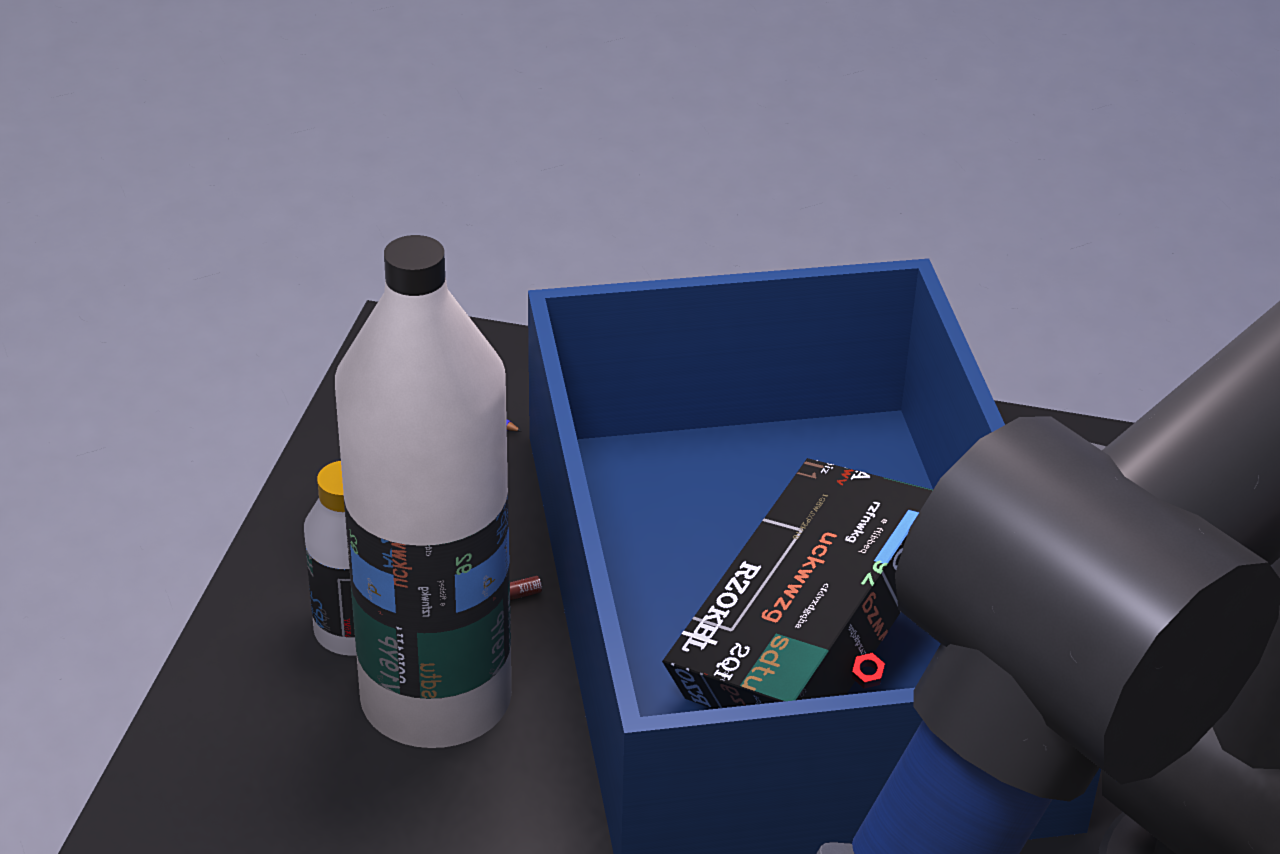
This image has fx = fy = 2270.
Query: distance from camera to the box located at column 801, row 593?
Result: 1.29 metres
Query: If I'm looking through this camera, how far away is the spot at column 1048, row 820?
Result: 1.24 metres
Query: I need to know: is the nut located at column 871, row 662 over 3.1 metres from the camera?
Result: no
